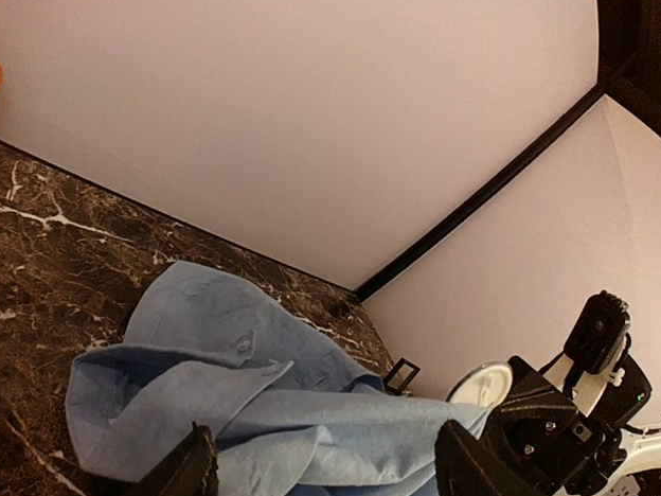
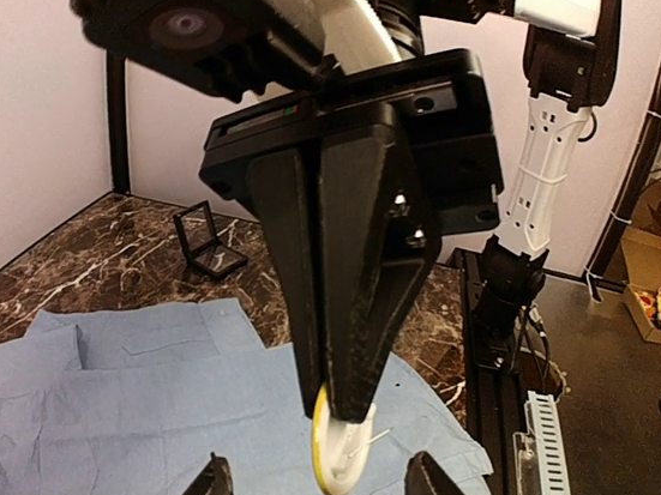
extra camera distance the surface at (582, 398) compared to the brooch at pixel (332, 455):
0.357 meters
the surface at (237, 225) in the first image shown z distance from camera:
0.640 meters
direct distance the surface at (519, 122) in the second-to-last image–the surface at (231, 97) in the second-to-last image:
0.683 meters
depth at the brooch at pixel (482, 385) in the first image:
0.164 meters
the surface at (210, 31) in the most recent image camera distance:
0.072 meters
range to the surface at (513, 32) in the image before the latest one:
0.555 meters
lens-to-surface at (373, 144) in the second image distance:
0.107 meters
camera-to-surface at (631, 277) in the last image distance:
0.671 meters
